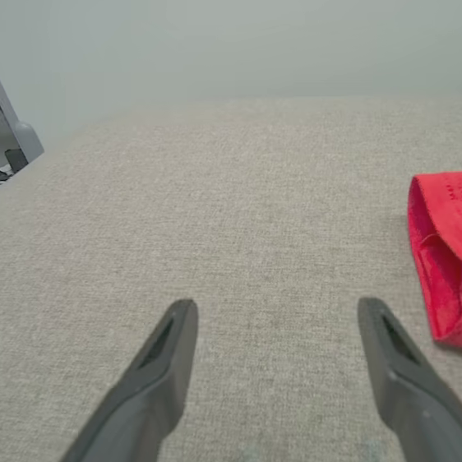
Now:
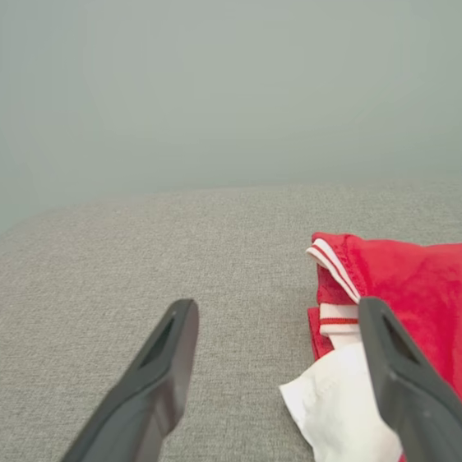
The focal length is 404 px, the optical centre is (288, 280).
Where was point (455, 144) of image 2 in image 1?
out of view
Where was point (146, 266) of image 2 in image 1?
[226, 152]
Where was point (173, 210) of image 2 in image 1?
[246, 106]
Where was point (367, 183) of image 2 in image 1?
[452, 86]
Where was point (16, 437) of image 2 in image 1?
[115, 287]
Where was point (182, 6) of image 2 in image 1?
out of view
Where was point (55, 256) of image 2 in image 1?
[132, 144]
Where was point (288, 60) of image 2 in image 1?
out of view
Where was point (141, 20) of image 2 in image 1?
out of view
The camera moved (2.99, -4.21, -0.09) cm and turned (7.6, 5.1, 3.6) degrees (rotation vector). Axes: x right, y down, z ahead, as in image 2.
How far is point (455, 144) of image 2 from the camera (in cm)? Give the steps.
Match in image 1: out of view, so can't triangulate
Estimated depth ~ 68.7 cm
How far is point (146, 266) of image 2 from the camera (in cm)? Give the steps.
Match in image 1: (226, 152)
Lens distortion: small
Without the rotation = (226, 152) rotated by (-7.6, -5.1, -3.6) degrees = (185, 212)
Shift in y = 212 - 266 = -54 px
Pixels from centre = 212 - 280 = -68 px
Depth = (focal length * move down - pixels from centre * move ahead) / shift = (404 * (-4.21) - (-68) * (-0.09)) / (-54) = (-1700.84 - 6.12) / (-54) = -1706.96 / (-54) = 31.6 cm
